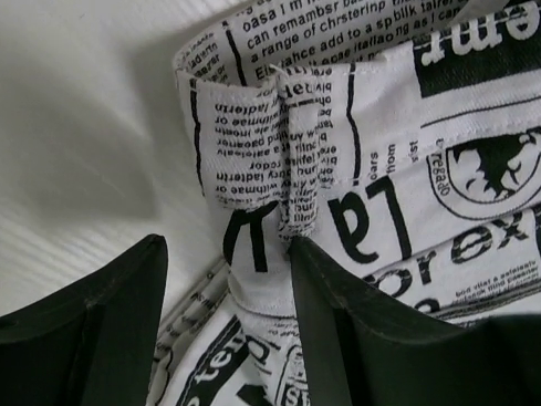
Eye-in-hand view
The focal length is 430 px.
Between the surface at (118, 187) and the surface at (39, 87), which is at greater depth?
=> surface at (118, 187)
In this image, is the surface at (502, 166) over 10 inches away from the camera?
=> No
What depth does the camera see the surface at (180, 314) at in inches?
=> 6.9
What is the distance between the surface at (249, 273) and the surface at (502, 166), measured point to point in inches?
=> 3.8
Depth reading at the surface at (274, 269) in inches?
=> 5.9
